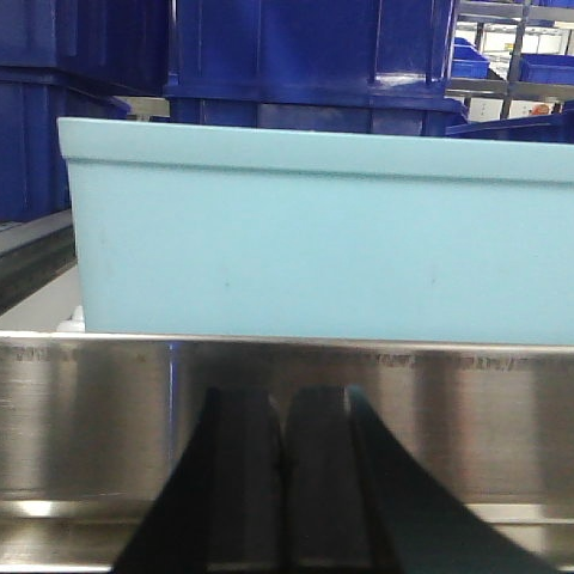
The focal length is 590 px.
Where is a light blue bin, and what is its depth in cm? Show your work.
Pixel: (364, 245)
Edge pixels: (357, 338), (363, 135)
Apparent size = √((363 - 357)² + (338 - 135)²) = 203 px
Physical size ≈ 9.0 cm
Distance = focal length · physical size / apparent size = 590 · 9.0 / 203 = 26.2 cm
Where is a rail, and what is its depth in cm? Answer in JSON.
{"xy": [42, 419], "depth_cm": 24.1}
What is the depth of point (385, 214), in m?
0.253
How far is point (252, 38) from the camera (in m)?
0.656
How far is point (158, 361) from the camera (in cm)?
25.5
